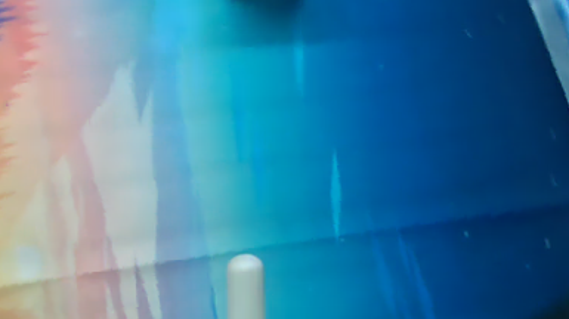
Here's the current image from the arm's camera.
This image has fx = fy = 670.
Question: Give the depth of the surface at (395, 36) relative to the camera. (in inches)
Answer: 19.0 inches

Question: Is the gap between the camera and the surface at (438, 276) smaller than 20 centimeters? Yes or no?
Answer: no

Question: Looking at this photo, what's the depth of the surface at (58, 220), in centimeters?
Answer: 43.7 centimeters

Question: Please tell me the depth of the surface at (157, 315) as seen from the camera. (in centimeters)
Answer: 43.8 centimeters

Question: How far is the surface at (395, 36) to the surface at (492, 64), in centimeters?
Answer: 7.4 centimeters

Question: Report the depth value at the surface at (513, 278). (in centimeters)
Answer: 47.3 centimeters

